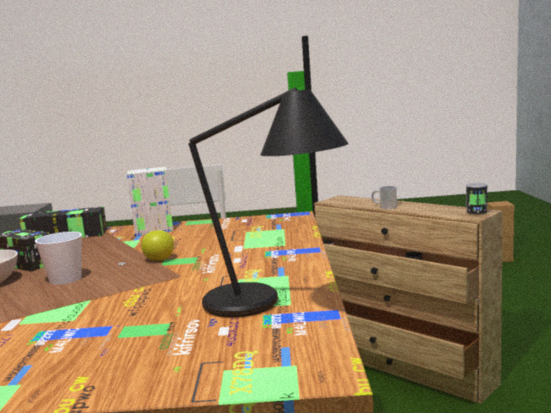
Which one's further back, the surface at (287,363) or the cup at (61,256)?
It's the cup at (61,256).
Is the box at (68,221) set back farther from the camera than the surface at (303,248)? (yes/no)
Yes
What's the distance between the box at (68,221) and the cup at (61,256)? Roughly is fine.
Roughly 16 in.
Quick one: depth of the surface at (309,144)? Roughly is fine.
Close to 34 in.
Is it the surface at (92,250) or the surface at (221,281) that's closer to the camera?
The surface at (221,281).
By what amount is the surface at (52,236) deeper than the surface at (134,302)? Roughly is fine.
Roughly 7 in farther from the camera.
